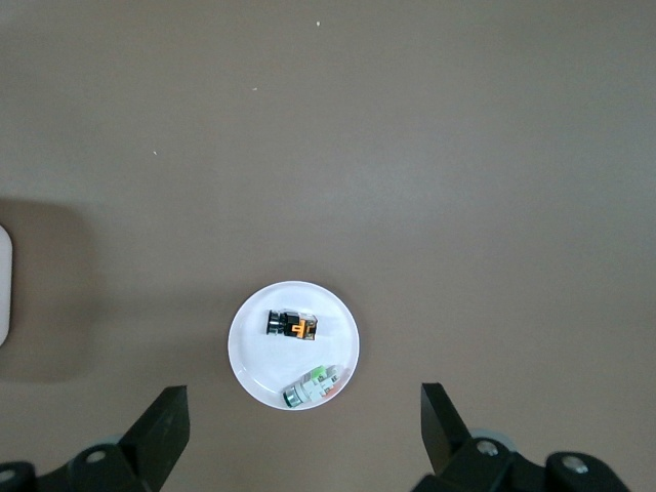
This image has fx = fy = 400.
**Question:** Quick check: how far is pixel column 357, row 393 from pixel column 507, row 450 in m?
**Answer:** approx 0.500 m

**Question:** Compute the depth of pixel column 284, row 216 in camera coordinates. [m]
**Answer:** I'd say 0.565 m.

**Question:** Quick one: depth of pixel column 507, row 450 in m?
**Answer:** Maybe 0.104 m.

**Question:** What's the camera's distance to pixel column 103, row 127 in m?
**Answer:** Around 0.552 m.

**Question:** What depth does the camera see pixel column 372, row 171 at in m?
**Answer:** About 0.566 m from the camera.

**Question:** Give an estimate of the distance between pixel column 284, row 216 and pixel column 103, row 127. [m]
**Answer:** 0.283 m or so.

